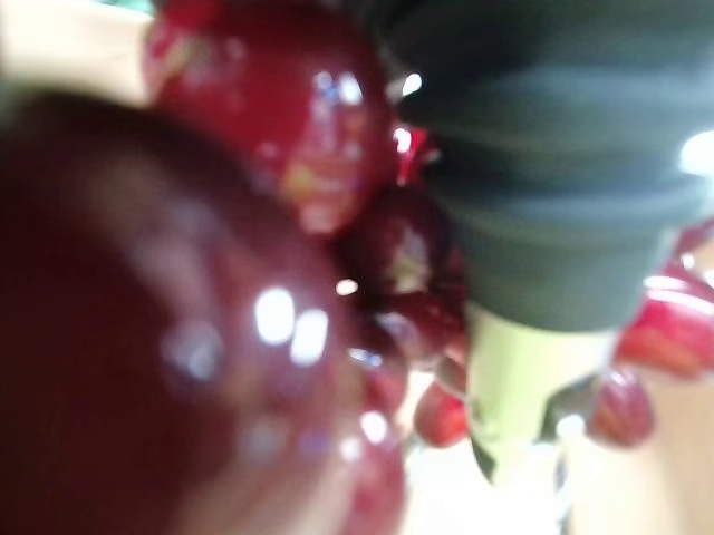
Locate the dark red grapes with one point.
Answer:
[279, 124]

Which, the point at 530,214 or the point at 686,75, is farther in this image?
the point at 530,214

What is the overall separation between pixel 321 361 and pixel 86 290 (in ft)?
0.13

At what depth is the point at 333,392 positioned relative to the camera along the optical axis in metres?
0.07

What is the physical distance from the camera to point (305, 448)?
6.6cm

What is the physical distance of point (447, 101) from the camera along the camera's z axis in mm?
70

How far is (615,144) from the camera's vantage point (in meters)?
0.06

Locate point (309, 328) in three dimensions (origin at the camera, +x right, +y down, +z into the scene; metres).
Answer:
(-0.011, 0.008, 0.068)

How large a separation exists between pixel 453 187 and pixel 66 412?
77mm

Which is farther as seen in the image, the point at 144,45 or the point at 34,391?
the point at 144,45

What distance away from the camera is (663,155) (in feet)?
0.20

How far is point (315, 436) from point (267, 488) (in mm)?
12

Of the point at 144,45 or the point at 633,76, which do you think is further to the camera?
the point at 144,45

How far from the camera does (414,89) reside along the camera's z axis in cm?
7.6

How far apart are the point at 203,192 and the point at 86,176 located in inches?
0.66

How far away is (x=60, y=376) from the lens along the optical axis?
0.165 ft

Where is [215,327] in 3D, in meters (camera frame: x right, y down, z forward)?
(-0.024, 0.007, 0.058)

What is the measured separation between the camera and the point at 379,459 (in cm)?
7.9
